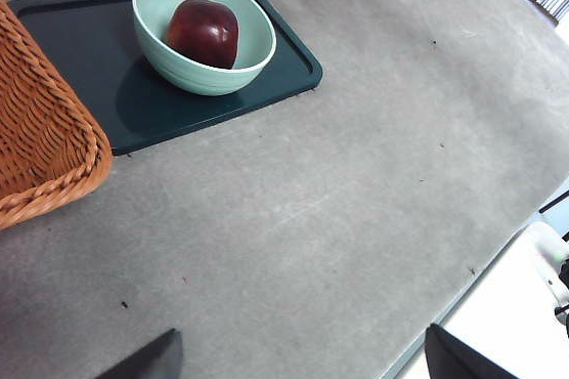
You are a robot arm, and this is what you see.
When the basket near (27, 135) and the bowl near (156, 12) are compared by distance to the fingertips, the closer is the basket.
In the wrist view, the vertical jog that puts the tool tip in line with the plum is three inches up.
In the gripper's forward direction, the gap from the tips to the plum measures twelve inches.
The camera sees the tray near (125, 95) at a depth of fifteen inches.
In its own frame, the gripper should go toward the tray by six inches left and two inches up.
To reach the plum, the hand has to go left.
